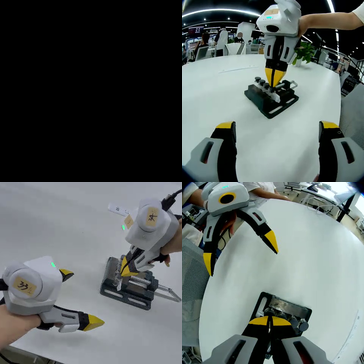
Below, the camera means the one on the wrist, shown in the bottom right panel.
How far are the surface at (317, 236) and the vise near (284, 309) from each other? (in metres) Answer: 0.273 m.
The vise near (284, 309) and the surface at (310, 218): which one is nearer to the camera? Answer: The vise near (284, 309).
Please tell me the depth of the surface at (208, 319) as seen from the camera. (in metres) Answer: 0.167 m.
Would you say the surface at (283, 304) or the surface at (311, 313) is farther from the camera? Answer: The surface at (311, 313).
When you look at this photo, can you tell me which of the two, the surface at (311, 325) or the surface at (220, 271), is positioned farther away from the camera that took it? Answer: The surface at (220, 271).
